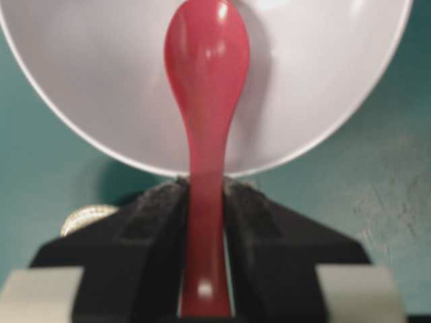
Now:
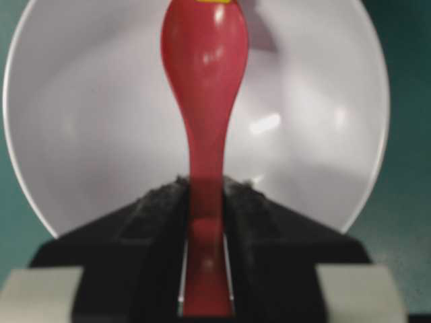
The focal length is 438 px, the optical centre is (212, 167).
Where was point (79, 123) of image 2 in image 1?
out of view
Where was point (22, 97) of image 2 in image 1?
out of view
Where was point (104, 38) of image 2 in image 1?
out of view
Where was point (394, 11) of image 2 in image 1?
out of view
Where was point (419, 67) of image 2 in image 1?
out of view
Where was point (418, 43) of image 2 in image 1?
out of view
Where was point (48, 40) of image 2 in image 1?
out of view
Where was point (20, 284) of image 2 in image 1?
on the gripper
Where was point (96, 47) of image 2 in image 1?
out of view
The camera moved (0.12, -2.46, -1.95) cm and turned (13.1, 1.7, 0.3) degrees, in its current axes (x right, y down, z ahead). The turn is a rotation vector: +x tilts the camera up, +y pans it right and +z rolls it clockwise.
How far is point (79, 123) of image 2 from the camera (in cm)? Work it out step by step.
In image 1: out of view, so can't triangulate
Depth by eye ≈ 22.0 cm
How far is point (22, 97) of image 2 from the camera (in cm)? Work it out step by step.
In image 1: out of view, so can't triangulate
Depth by eye ≈ 19.6 cm
